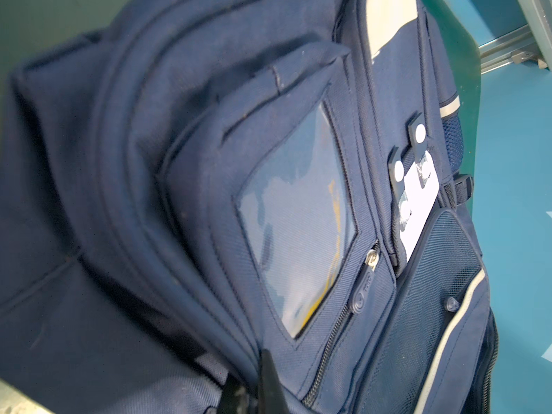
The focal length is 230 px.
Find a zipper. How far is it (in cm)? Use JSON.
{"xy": [353, 308], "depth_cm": 14.6}
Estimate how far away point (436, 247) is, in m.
0.210
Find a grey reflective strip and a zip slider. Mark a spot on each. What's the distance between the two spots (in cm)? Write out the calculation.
Grey reflective strip: pixel (479, 277), depth: about 24.8 cm
Zip slider: pixel (365, 279), depth: about 15.0 cm
Gap in the image plane: about 17.1 cm
Depth gap = 24.8 - 15.0 = 9.8 cm
Distance = sqrt(gap in the image plane^2 + depth gap^2) = sqrt(17.1^2 + 9.8^2) = 19.7 cm
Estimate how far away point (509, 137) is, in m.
0.396
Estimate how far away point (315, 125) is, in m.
0.112
